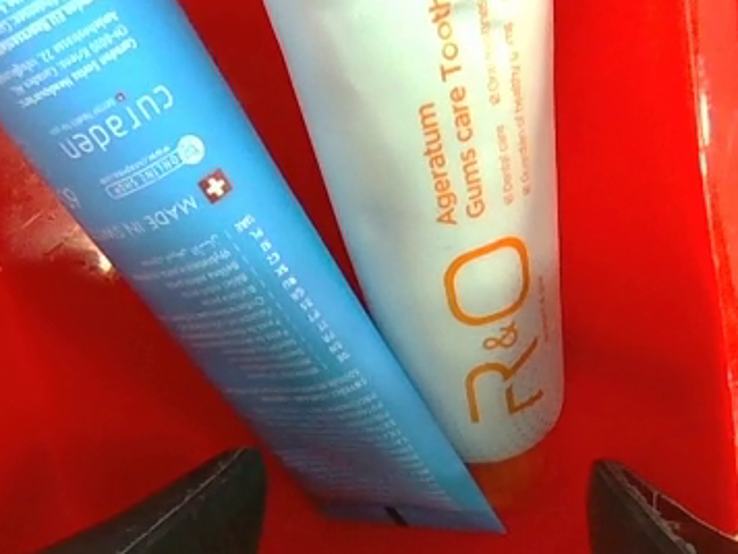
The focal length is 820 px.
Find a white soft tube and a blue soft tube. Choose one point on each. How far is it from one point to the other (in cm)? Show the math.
White soft tube: pixel (413, 144), depth: about 11.1 cm
Blue soft tube: pixel (144, 185), depth: about 10.6 cm
Gap across the image: about 3.6 cm
Depth gap = 11.1 - 10.6 = 0.5 cm
Distance = sqrt(gap across the image^2 + depth gap^2) = sqrt(3.6^2 + 0.5^2) = 3.6 cm
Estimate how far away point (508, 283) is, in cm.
12.9
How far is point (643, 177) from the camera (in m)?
0.123
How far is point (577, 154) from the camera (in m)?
0.136
